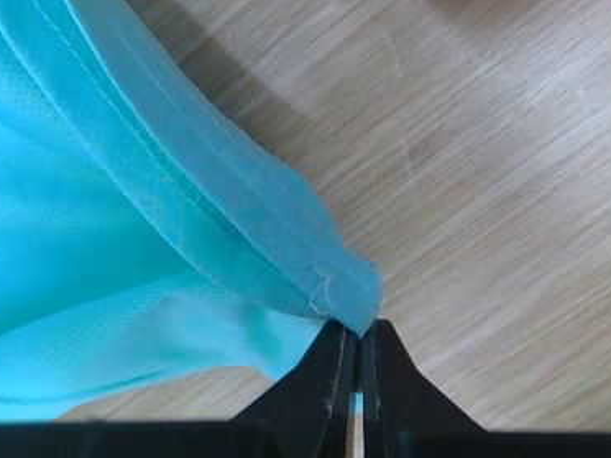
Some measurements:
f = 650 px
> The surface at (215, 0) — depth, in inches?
6.9 inches
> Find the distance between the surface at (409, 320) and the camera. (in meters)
0.195 meters
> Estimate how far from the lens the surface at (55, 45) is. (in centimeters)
17.4 centimeters
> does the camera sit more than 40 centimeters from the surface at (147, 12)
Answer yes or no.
no
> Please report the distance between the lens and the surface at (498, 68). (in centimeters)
17.3 centimeters
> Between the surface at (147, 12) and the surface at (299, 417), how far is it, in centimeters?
13.0 centimeters
